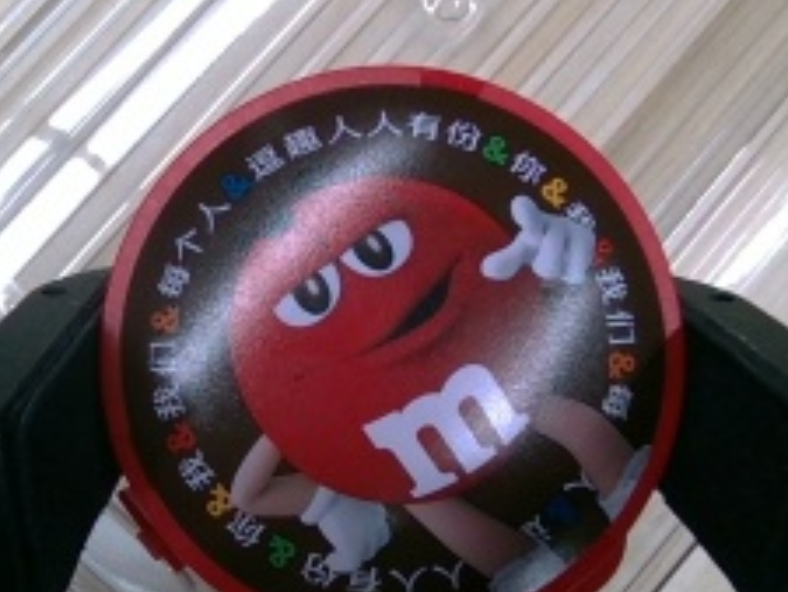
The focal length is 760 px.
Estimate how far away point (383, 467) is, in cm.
7.2
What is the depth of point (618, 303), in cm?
7.5
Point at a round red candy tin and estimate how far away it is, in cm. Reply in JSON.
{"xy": [394, 383], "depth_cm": 7.2}
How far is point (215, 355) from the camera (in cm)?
7.4
